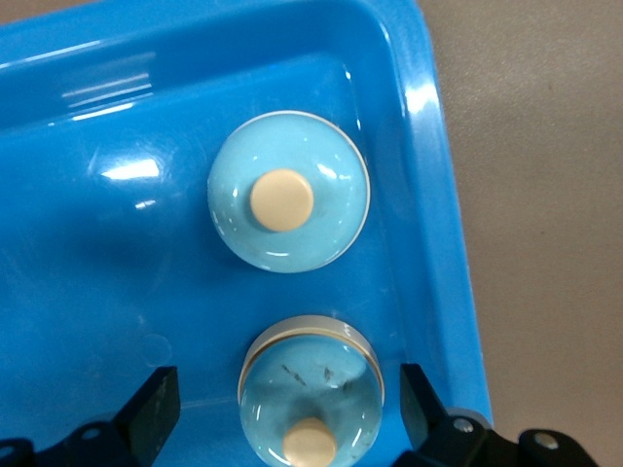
(1) Seen from my wrist camera, is the tan knob at pixel (282, 195) above or below my line, and how far? (in centimeters) Roughly is fine.
Solution: up by 8
(2) how far is the blue tray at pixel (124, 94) away from the gripper tips
(in centimeters) Roughly is fine. Digits only.
Solution: 13
